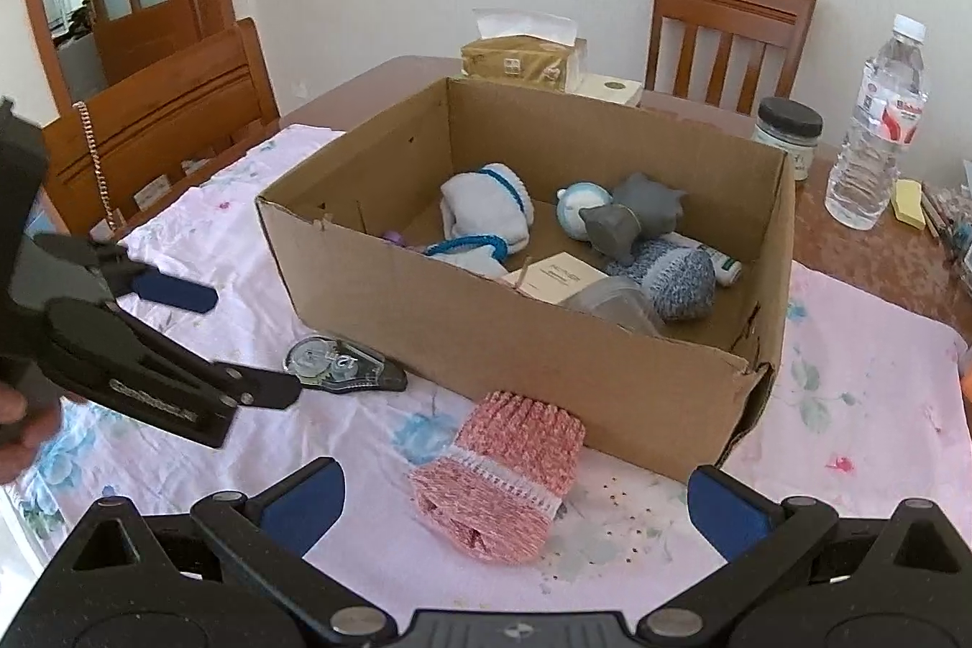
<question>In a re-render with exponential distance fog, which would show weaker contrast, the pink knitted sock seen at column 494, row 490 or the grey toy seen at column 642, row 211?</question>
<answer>the grey toy</answer>
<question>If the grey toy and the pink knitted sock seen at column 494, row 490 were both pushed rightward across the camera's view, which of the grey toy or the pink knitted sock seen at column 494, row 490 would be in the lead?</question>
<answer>the grey toy</answer>
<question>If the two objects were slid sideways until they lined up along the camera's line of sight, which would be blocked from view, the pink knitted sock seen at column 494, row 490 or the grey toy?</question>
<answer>the grey toy</answer>
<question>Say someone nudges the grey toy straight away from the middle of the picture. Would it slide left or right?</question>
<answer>right</answer>
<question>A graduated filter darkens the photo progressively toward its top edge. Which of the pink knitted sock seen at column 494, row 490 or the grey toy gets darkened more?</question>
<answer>the grey toy</answer>
